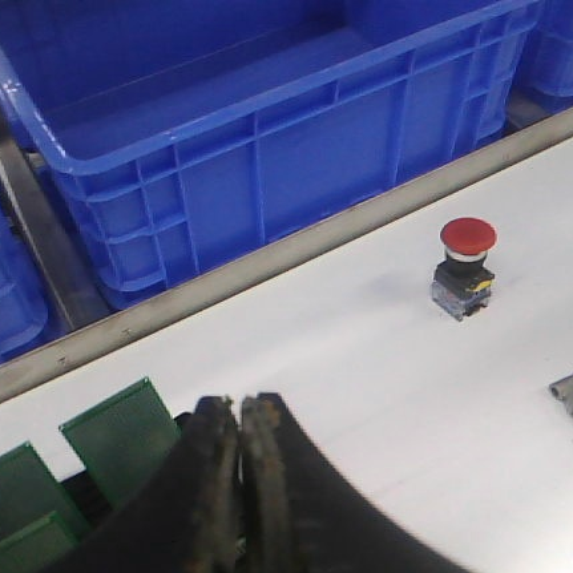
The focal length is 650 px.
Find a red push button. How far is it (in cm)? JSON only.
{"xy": [467, 235], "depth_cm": 48.1}
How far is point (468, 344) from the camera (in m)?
0.505
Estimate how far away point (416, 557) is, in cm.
6.6
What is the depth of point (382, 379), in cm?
49.4
